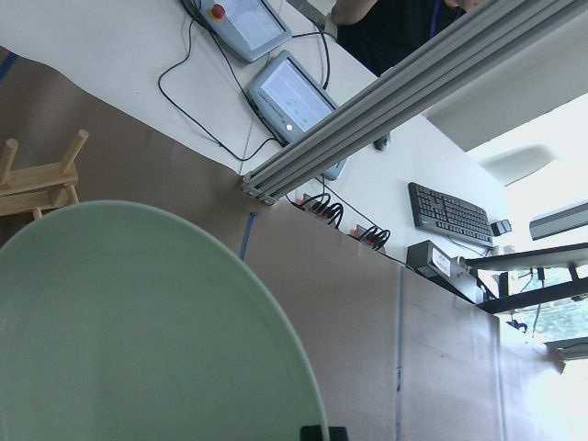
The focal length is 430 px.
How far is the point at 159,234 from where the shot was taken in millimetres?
193

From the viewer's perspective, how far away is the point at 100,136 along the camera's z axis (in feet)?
2.03

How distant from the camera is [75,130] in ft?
1.96

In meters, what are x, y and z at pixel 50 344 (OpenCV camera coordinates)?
(-0.113, 0.057, 0.198)

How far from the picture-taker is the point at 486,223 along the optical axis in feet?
4.17

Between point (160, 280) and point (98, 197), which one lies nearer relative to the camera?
point (160, 280)

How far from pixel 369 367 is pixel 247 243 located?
12.12 inches

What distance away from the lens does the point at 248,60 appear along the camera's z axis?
89.3 centimetres

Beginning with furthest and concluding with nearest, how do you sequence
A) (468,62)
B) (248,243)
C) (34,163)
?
(248,243), (34,163), (468,62)

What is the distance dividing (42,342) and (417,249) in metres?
0.89

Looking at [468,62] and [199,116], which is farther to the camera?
[199,116]

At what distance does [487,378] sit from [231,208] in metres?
0.69

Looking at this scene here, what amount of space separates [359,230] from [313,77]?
41.2 cm

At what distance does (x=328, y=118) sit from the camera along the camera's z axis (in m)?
0.60

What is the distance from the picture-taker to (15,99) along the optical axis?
567mm

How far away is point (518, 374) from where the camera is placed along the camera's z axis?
1012 mm

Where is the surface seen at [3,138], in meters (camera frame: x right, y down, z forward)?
(-0.368, -0.106, 0.537)

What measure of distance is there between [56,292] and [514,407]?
1.05m

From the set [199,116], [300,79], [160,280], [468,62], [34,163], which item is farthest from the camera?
[300,79]

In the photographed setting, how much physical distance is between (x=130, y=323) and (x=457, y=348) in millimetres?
858

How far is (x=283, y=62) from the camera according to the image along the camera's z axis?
3.179 ft

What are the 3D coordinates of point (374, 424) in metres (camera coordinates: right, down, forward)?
(0.134, 0.338, 0.711)

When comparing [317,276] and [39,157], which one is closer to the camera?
[39,157]
